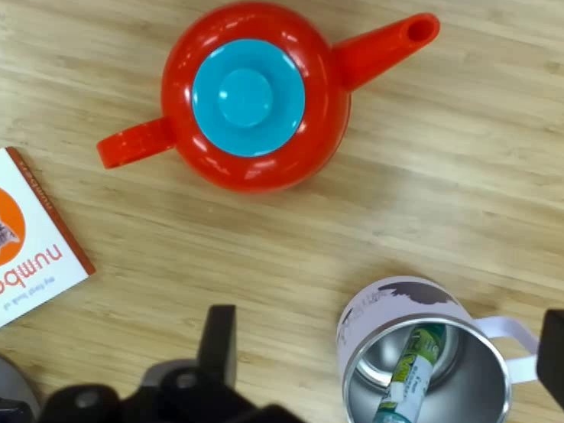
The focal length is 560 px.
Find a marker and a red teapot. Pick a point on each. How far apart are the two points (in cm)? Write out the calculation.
Marker: at (404, 386), depth ≈ 31.3 cm
Red teapot: at (324, 125), depth ≈ 29.2 cm
Offset across the image ≈ 14.8 cm
Depth offset = 31.3 - 29.2 = 2.1 cm
Straight-line distance = √(offset across the image² + depth offset²) = √(14.8² + 2.1²) = 14.9 cm
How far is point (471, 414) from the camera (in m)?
0.323
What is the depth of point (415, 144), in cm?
36.5
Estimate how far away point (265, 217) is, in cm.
38.0
